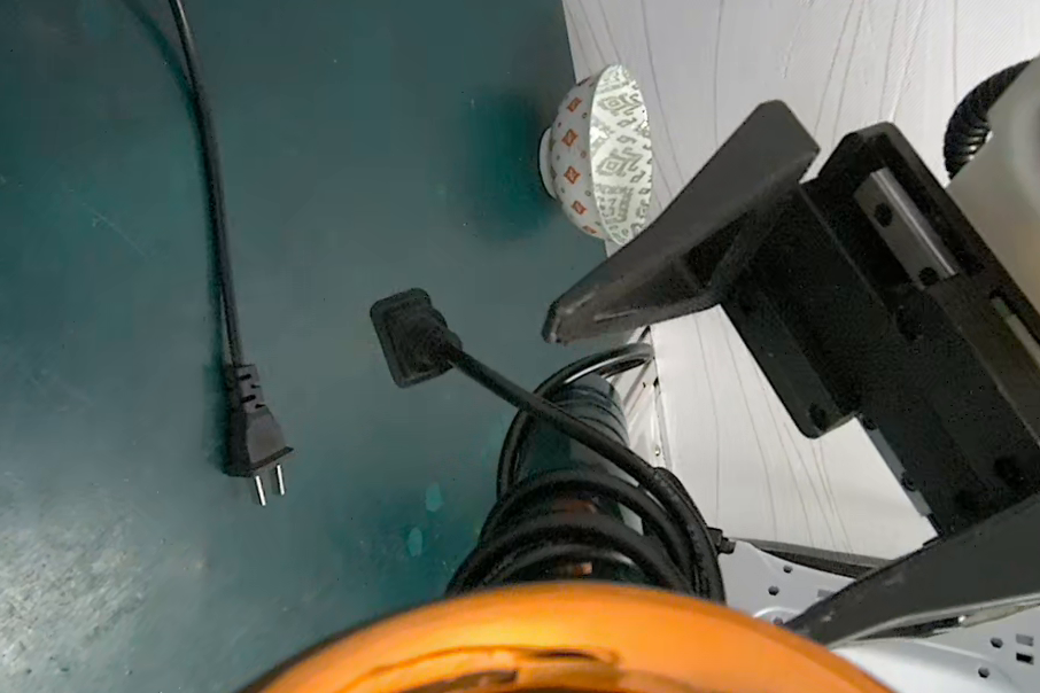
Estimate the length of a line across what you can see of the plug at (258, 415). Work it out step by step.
Actual size ≈ 5.6 cm
Endpoints: (258, 368), (258, 499)
Size in the image = 499 - 368 = 131 px
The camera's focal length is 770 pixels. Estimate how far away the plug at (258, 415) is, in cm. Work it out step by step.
Depth = focal length * actual size / size in the image = 770 * 5.6 / 131 = 32.9 cm
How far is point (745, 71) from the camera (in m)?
0.61
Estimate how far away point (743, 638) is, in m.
0.07
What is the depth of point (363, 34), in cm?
39.1
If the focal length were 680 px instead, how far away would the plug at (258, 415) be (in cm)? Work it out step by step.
Depth = focal length * actual size / size in the image = 680 * 5.6 / 131 = 29.1 cm
